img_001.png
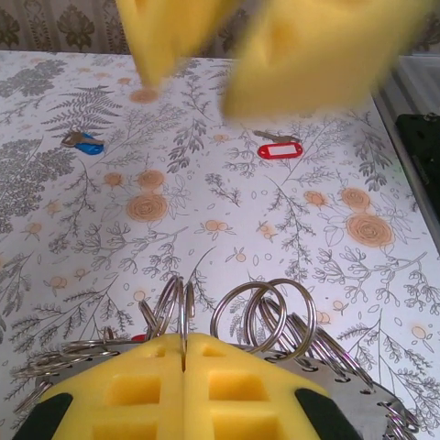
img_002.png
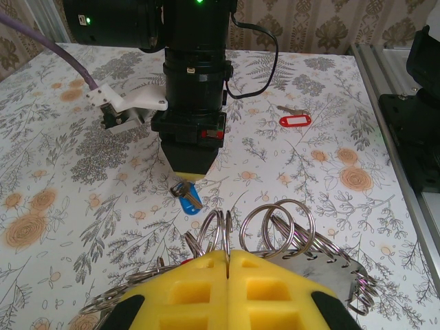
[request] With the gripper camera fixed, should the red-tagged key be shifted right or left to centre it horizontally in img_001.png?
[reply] left
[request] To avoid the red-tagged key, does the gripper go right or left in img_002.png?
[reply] left
